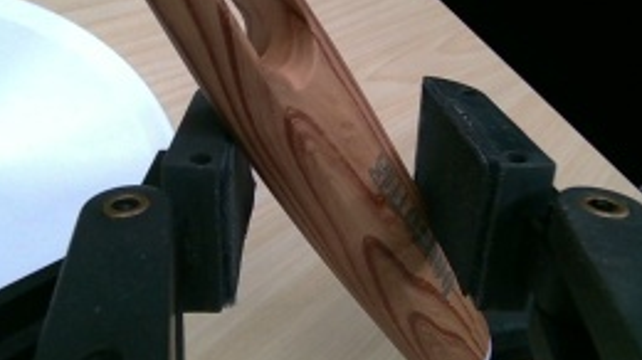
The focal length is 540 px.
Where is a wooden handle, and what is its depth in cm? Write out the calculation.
Location: (309, 134)
Opposite edges: (252, 161), (360, 92)
Apparent size = √((360 - 252)² + (161 - 92)²) = 128 px
Physical size ≈ 2.2 cm
Distance = focal length × physical size / apparent size = 540 × 2.2 / 128 = 9.3 cm
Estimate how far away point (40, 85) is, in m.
0.232
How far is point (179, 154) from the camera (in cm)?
8.2
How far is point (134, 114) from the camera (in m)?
0.242
